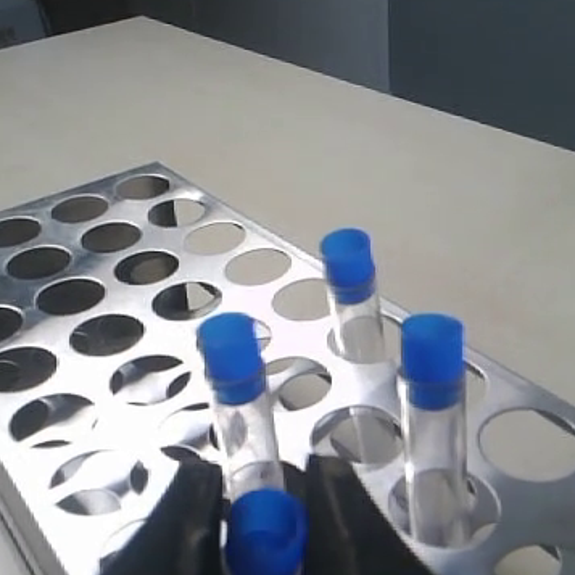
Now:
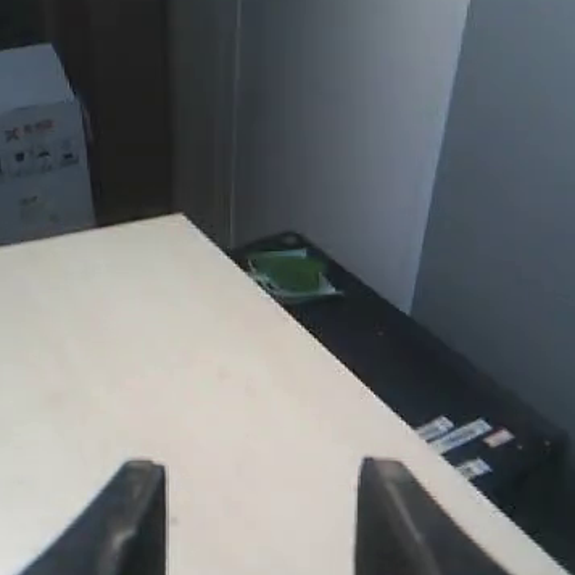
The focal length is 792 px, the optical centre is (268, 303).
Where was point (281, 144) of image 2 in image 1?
[238, 2]
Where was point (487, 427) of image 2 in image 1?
hidden
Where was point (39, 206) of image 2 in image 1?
hidden
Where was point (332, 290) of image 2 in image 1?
hidden
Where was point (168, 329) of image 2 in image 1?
[141, 76]
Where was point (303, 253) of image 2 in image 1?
hidden
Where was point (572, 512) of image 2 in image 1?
hidden
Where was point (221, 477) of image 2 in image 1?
[207, 142]
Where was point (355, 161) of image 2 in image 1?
out of view
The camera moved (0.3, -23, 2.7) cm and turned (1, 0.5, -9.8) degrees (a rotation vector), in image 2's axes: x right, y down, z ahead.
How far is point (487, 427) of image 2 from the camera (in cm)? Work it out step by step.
Match in image 1: hidden, so can't triangulate
Depth ~ 87.6 cm
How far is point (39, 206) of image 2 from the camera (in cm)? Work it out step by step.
Match in image 1: hidden, so can't triangulate
Depth ~ 155.1 cm
